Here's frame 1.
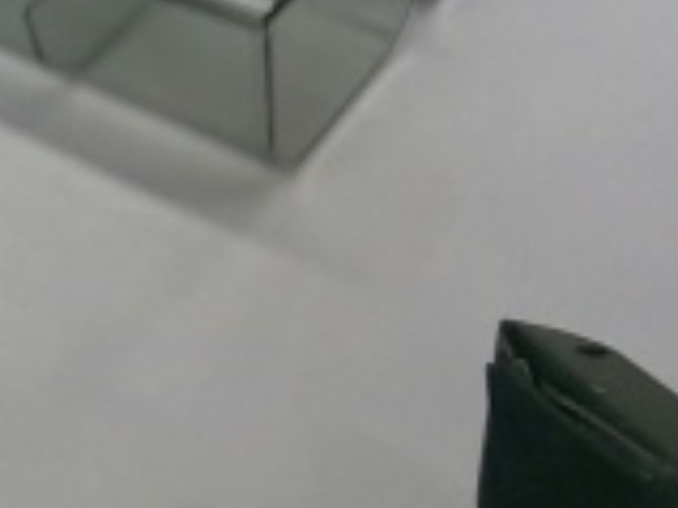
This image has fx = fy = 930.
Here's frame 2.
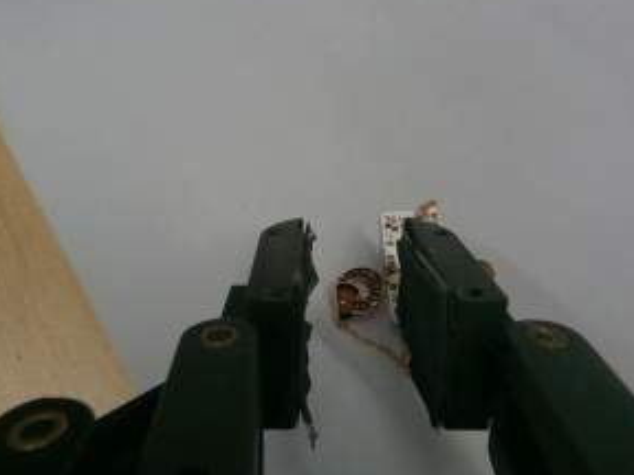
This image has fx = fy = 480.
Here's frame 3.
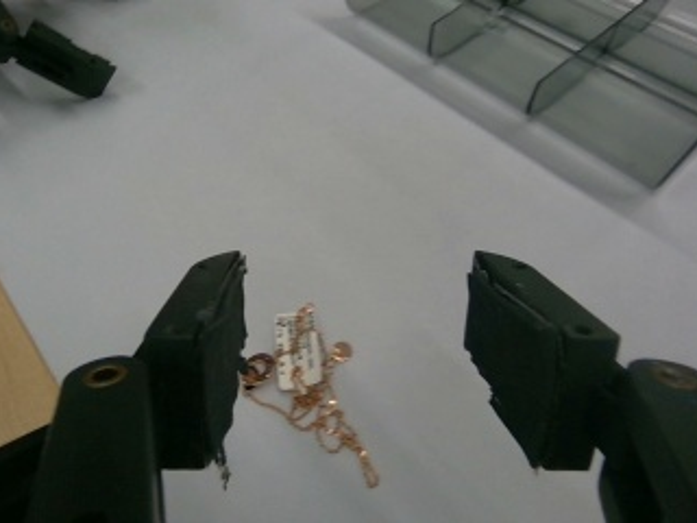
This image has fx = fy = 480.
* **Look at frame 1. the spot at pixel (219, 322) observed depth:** 178mm
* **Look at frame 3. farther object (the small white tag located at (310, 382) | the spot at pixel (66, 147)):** The spot at pixel (66, 147)
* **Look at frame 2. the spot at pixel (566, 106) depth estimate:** 133mm
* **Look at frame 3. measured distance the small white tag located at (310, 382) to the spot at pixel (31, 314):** 116mm
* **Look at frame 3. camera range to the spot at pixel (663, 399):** 64mm
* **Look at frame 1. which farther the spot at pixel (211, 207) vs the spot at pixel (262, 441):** The spot at pixel (211, 207)
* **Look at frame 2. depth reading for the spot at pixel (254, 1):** 157mm
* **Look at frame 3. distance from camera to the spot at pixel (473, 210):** 202mm
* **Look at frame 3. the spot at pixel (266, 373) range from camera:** 166mm
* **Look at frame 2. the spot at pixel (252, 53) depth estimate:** 150mm
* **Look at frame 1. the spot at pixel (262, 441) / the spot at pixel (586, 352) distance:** 78mm
